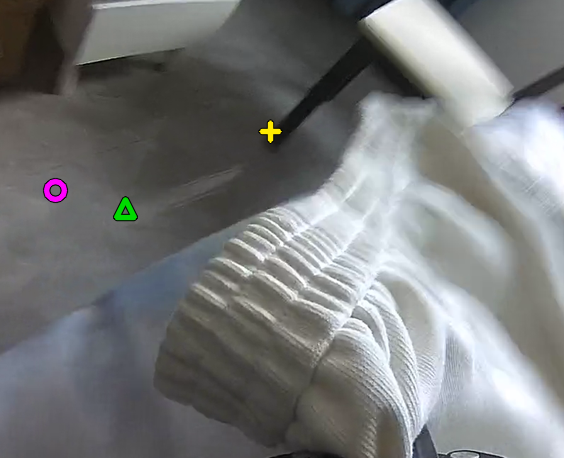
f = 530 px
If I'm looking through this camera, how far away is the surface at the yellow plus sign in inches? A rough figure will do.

53 inches.

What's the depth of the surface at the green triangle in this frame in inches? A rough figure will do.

40 inches.

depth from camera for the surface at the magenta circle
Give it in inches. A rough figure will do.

38 inches.

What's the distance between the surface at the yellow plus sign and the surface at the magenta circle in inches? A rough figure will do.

23 inches.

